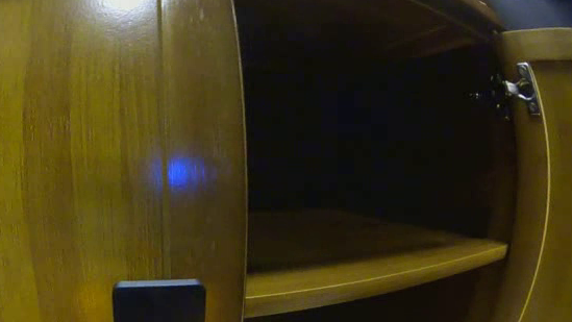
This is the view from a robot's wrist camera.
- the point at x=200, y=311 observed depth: 10 centimetres.
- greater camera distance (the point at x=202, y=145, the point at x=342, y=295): The point at x=342, y=295.
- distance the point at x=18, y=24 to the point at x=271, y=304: 18 centimetres.
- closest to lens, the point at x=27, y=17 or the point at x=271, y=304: The point at x=27, y=17.
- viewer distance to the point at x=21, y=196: 10 centimetres.
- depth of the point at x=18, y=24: 9 centimetres.
